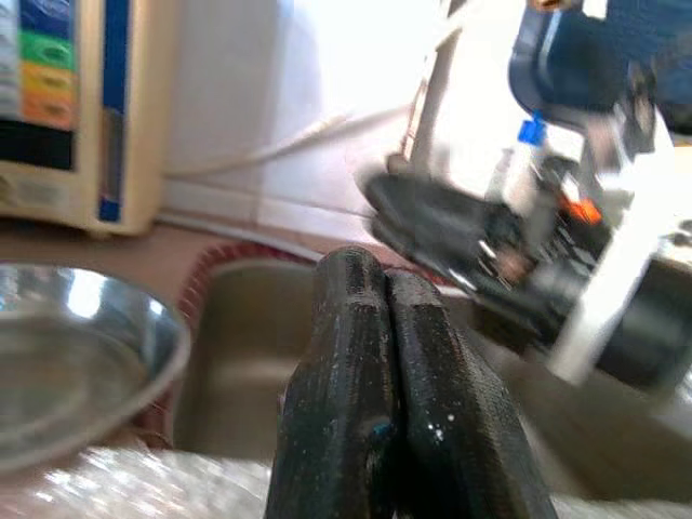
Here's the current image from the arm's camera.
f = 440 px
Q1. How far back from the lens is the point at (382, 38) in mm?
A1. I'd estimate 496 mm.

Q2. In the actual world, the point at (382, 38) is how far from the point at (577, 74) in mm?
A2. Somewhere around 233 mm.

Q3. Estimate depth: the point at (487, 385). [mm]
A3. Its depth is about 62 mm.

